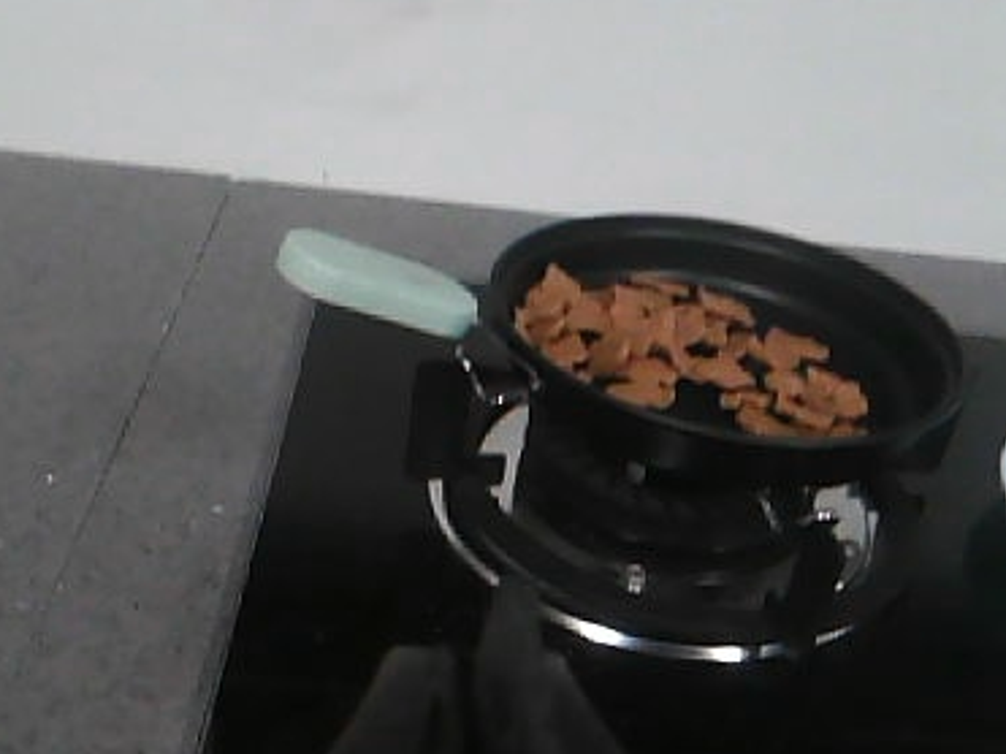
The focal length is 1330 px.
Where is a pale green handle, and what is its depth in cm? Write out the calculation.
Location: (332, 269)
Opposite edges: (281, 253), (475, 315)
Size in pixels = √((475 - 281)² + (315 - 253)²) = 204 px
Actual size ≈ 6.3 cm
Distance from the camera = focal length · actual size / size in pixels = 1330 · 6.3 / 204 = 41.1 cm
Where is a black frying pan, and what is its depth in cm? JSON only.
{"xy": [801, 286], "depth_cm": 52.0}
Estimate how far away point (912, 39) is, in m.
0.682
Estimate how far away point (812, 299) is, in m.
0.517
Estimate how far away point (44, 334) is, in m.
0.576
